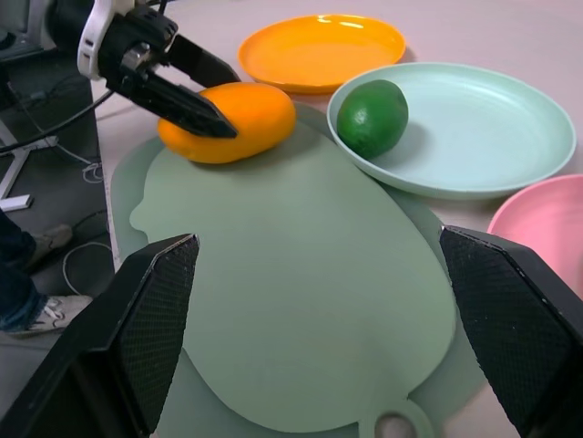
Camera distance of the yellow plate at column 321, row 51? I need it in m.
=> 0.463m
Camera distance of the mat at column 301, row 310? I need it in m.
=> 0.211m
Camera distance of the surface at column 284, row 270? I need it in m.
=> 0.232m
Camera distance of the surface at column 471, row 237? I need it in m.
=> 0.087m
Camera distance of the surface at column 383, row 188? I need it in m.
=> 0.274m
Camera distance of the surface at column 242, row 391? I need it in m.
=> 0.182m
Which is farther away in this picture, the surface at column 179, row 287 or the surface at column 275, row 297?
=> The surface at column 275, row 297
